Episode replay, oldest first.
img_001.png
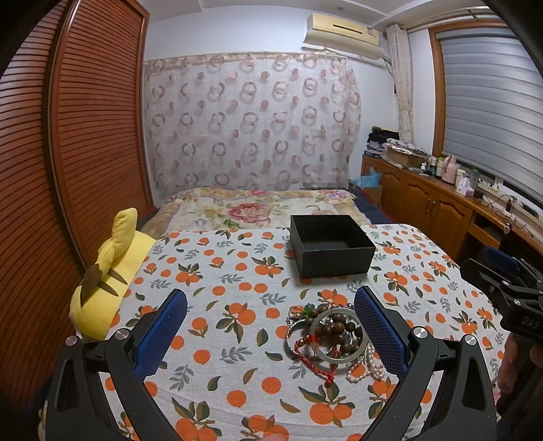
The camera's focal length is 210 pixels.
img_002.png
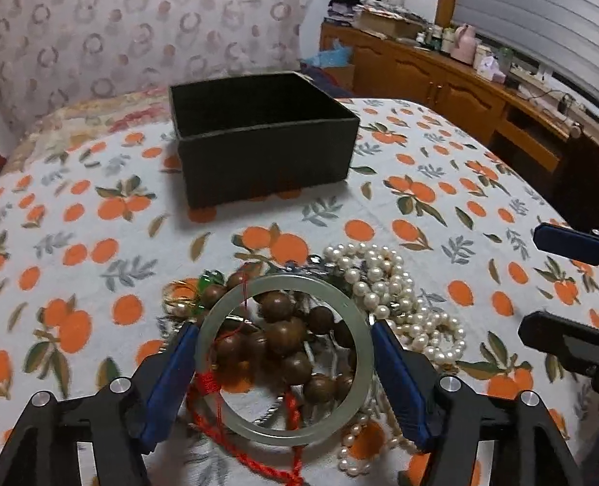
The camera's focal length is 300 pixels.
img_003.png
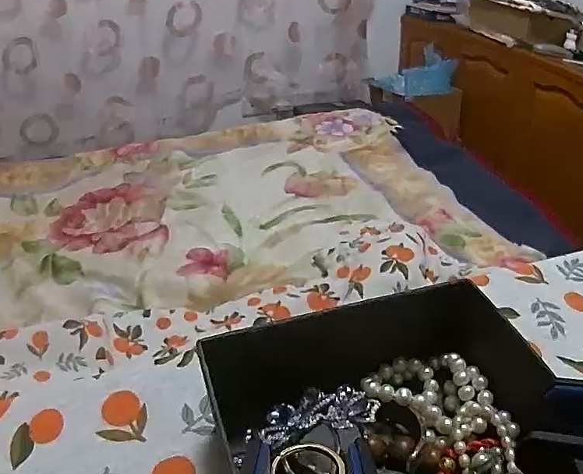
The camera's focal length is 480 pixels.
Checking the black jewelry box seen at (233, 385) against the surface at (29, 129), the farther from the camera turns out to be the surface at (29, 129).
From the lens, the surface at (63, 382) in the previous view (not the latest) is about 0.11 m away.
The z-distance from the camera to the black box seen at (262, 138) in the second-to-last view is 0.18 m.
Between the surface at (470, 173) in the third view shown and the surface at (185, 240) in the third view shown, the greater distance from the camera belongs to the surface at (470, 173) in the third view shown.
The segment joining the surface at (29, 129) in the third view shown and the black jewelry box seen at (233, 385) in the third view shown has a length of 1.89 m.
